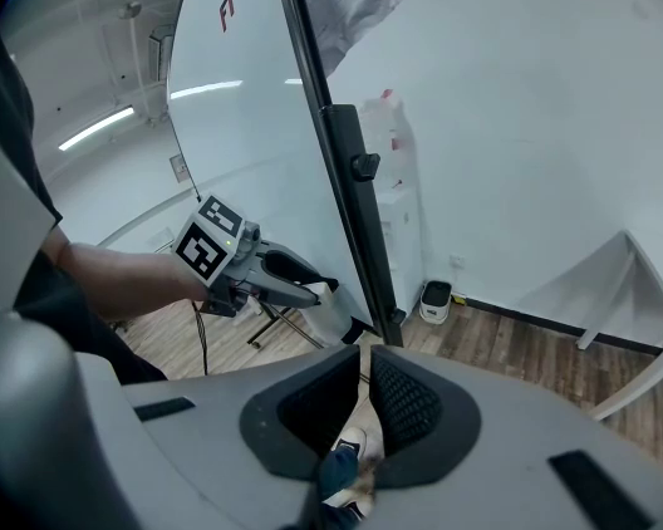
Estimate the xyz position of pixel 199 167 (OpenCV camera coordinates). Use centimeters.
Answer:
(-53.9, -37.3, 64.1)

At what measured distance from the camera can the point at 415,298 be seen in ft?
4.099

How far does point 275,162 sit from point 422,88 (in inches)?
36.22

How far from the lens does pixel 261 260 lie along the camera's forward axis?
270mm

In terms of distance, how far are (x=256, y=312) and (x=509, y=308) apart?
2.086m

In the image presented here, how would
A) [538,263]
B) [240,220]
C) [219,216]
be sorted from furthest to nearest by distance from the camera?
[538,263], [240,220], [219,216]

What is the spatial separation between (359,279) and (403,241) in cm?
82.8

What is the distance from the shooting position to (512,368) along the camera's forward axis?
27.90 inches

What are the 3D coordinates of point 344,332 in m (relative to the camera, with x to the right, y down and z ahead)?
(0.022, 0.123, 0.337)

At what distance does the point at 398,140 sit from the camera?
0.848 m

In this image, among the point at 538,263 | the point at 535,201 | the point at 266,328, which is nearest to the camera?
the point at 535,201

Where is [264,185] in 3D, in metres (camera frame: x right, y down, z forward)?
(-0.118, -0.135, 0.309)

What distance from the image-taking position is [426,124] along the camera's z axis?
2.345ft

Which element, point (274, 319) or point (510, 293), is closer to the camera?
point (510, 293)

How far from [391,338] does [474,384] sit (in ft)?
0.820

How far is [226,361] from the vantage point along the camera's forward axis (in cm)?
149.2

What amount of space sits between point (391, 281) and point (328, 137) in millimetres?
185

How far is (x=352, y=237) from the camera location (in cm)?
20.4

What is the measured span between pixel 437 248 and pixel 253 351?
63.58 inches

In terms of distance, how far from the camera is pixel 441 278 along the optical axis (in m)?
1.167

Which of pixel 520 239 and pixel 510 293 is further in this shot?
pixel 510 293

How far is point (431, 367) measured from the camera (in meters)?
0.069

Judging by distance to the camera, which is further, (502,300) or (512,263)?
(502,300)
